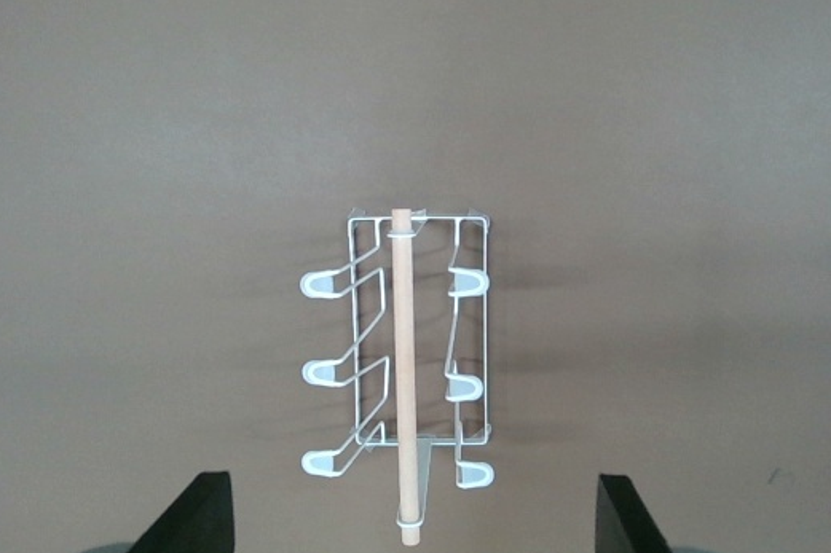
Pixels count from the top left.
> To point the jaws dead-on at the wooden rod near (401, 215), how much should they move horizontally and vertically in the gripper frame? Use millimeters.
25 to the left / 81 up
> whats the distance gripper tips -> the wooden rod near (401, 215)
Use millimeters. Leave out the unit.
277
